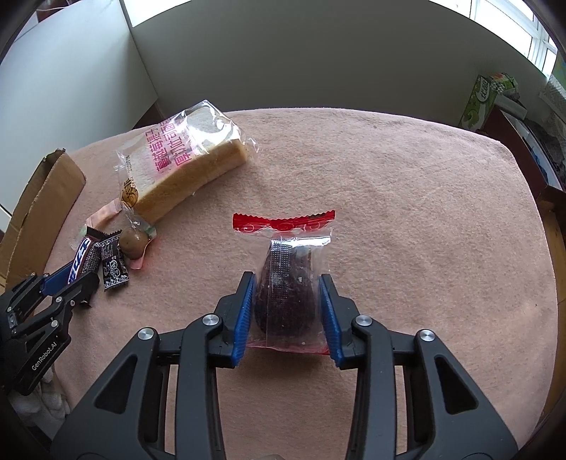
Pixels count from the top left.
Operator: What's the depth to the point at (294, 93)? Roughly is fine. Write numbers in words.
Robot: Fifty-nine centimetres.
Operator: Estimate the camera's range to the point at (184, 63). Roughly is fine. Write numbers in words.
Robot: Fifty centimetres.
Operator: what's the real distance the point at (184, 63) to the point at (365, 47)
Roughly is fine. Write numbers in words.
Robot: Fifty-five centimetres.
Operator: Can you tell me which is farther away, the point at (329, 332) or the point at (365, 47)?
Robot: The point at (365, 47).
